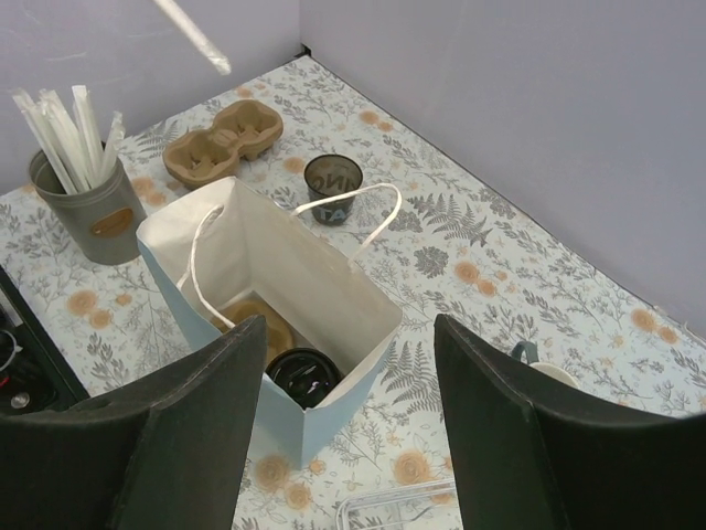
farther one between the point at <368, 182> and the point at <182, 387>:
the point at <368, 182>
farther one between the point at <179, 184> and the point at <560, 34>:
the point at <179, 184>
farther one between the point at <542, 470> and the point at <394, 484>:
the point at <394, 484>
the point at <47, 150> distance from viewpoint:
54.9 centimeters
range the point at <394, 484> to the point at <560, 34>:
63.7 centimeters
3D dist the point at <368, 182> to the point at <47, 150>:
48.1 centimeters
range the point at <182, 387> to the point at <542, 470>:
6.5 centimeters
